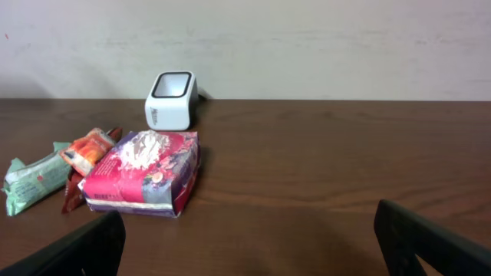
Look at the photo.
With respect to the fingers, the teal packet at (x=34, y=179) is located on the left.
Moving straight along its axis, the tool tip reaches the level of the teal packet at (x=34, y=179) after 204 millimetres.
